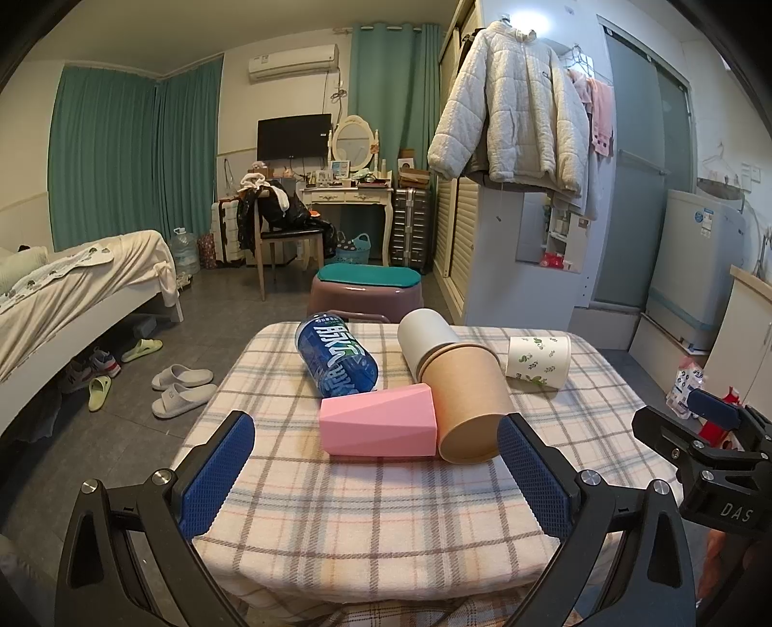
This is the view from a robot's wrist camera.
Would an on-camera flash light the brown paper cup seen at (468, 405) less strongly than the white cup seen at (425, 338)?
No.
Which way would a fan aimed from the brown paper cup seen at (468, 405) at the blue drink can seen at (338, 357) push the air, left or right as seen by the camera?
Left.
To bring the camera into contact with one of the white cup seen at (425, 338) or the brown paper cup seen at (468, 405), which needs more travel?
The white cup.
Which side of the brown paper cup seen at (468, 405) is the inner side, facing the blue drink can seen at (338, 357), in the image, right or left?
Left.
